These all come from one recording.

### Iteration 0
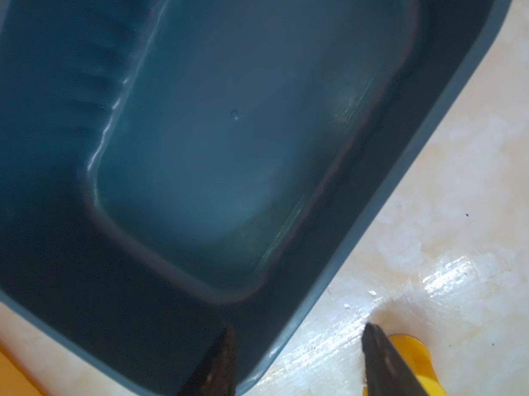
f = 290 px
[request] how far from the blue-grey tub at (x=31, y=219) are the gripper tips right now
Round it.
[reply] 16 cm

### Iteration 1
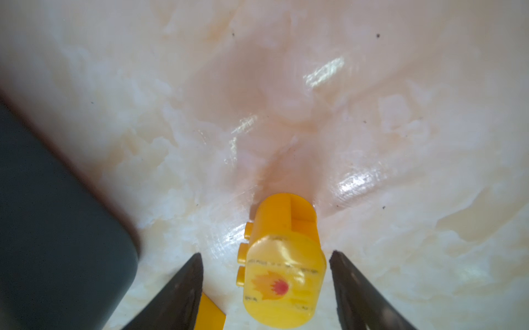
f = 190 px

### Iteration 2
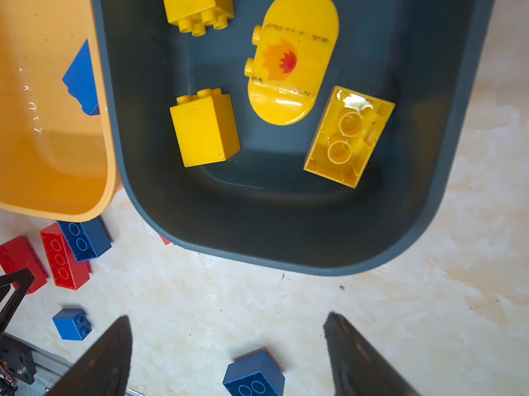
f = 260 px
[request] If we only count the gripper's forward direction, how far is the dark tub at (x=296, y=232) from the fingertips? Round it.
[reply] 7 cm
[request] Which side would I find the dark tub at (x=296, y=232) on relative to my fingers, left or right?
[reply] right
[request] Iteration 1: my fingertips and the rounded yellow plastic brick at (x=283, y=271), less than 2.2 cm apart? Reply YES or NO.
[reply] YES
